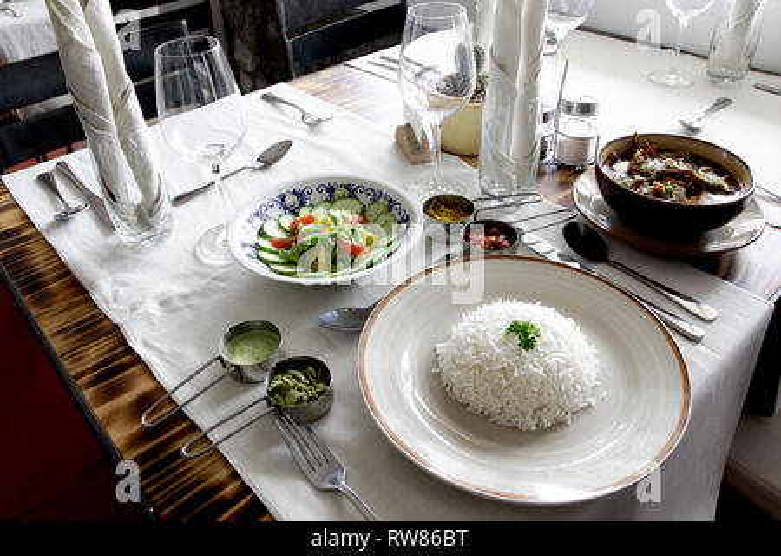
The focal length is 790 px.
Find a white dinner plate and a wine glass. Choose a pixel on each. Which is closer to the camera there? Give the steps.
White dinner plate: pixel (518, 452), depth ≈ 62.4 cm
Wine glass: pixel (200, 119), depth ≈ 78.3 cm
Compare the depths: 62.4 < 78.3
Closer: white dinner plate
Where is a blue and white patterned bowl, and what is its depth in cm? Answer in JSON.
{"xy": [313, 197], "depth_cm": 87.0}
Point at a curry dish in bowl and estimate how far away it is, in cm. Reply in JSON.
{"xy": [672, 183], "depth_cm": 81.5}
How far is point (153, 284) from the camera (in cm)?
80.7
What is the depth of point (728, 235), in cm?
79.1
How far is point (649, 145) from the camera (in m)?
0.864
